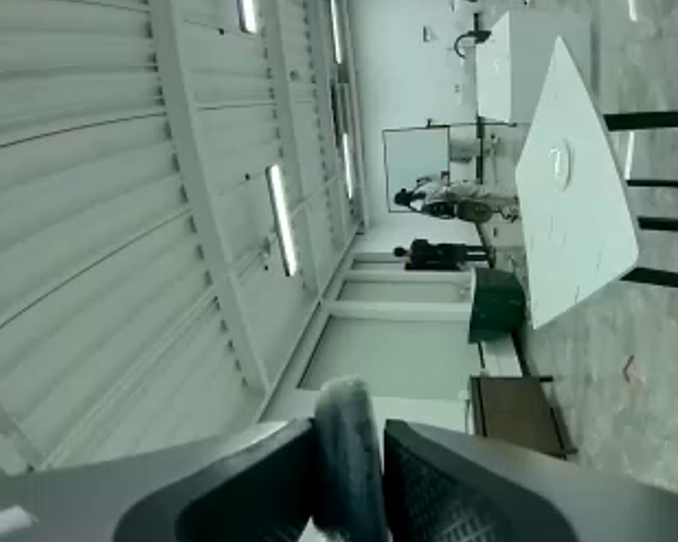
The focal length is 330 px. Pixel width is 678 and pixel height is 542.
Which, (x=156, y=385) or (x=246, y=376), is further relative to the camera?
(x=246, y=376)

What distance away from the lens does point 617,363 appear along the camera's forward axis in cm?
160.3

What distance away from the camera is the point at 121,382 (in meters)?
1.881

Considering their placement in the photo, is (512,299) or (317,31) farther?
(317,31)

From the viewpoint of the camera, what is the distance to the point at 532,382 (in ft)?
8.909

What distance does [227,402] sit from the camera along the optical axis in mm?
3077

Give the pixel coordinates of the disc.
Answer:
(347,507)

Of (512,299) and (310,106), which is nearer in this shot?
(512,299)

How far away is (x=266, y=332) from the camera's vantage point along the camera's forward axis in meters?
3.876

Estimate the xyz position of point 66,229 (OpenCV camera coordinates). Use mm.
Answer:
(-1503, -220, 1538)

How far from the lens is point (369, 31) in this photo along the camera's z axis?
5001 millimetres

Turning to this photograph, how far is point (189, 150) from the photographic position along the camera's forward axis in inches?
89.63

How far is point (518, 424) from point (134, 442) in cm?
289.6

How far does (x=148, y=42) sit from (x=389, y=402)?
3.918m

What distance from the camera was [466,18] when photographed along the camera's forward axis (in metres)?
4.624

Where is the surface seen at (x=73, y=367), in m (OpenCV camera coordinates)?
(-1.514, 0.554, 1.578)

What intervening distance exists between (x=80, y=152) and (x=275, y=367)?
3026 mm

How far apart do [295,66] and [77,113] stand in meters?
3.648
